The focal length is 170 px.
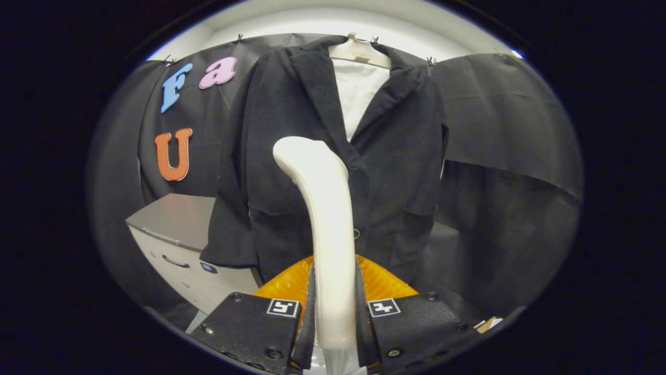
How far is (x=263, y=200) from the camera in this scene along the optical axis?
22.2 centimetres

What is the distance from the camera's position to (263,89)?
0.199 m

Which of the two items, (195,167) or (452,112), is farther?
(452,112)

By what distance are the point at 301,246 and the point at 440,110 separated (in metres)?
0.412

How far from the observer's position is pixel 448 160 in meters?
0.766

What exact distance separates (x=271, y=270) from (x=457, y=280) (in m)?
0.963

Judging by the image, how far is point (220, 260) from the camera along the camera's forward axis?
22.0cm

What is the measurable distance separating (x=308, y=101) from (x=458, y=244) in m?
0.951

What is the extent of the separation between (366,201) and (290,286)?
0.190 m

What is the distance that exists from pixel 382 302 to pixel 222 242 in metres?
0.302

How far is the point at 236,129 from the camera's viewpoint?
0.233 meters

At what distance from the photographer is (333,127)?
0.726ft

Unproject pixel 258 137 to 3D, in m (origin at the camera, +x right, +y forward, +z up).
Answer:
(-0.114, 0.211, 0.087)

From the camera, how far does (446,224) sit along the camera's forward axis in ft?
2.496

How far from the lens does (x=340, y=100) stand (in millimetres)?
212

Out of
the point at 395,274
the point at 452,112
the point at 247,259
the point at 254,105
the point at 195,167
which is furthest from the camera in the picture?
the point at 452,112

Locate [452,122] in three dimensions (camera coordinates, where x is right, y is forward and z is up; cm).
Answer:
(56.9, 61.8, 38.1)

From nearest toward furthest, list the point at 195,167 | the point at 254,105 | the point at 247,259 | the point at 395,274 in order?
the point at 254,105
the point at 247,259
the point at 395,274
the point at 195,167

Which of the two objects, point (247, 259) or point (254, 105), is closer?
point (254, 105)

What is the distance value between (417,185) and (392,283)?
0.229 metres

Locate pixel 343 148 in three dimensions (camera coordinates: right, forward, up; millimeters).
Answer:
(8, 232, 67)

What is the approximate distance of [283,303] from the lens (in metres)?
0.063
